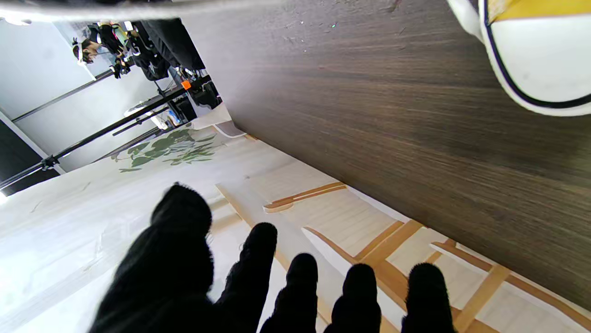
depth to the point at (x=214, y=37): 50.3 centimeters
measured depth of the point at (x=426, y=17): 18.7 centimeters
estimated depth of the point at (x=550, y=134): 15.8 centimeters
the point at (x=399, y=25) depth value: 20.3 centimeters
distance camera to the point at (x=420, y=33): 19.7 centimeters
